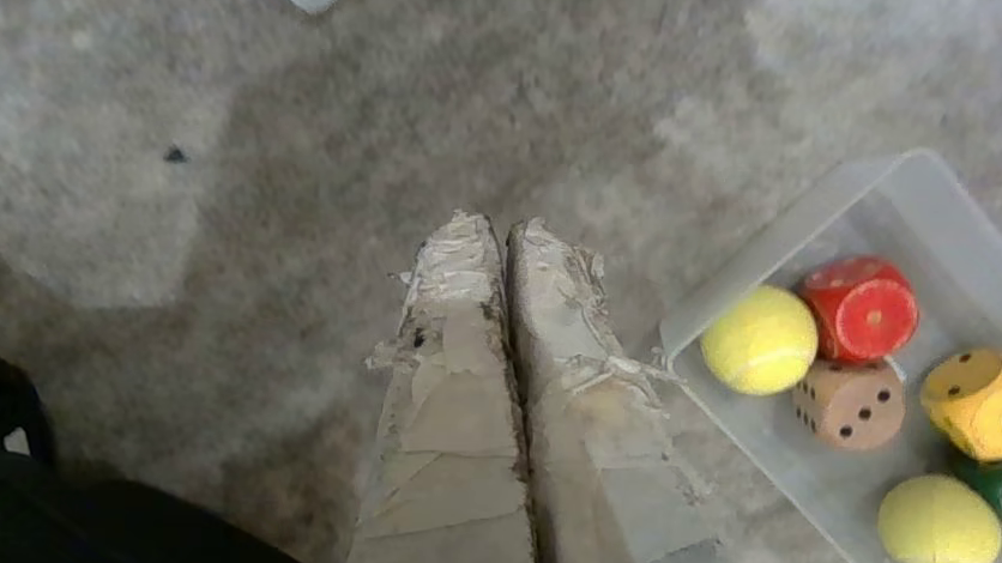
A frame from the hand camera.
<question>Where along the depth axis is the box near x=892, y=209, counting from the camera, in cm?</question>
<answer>Approx. 46.0 cm.</answer>
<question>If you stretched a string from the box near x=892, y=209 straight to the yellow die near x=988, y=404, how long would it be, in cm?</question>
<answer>Approx. 12.5 cm.</answer>
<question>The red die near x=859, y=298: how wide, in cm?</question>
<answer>Approx. 5.4 cm.</answer>
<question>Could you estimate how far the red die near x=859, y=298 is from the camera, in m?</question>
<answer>Approx. 0.430 m.</answer>
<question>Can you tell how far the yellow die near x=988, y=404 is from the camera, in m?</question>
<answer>Approx. 0.438 m.</answer>
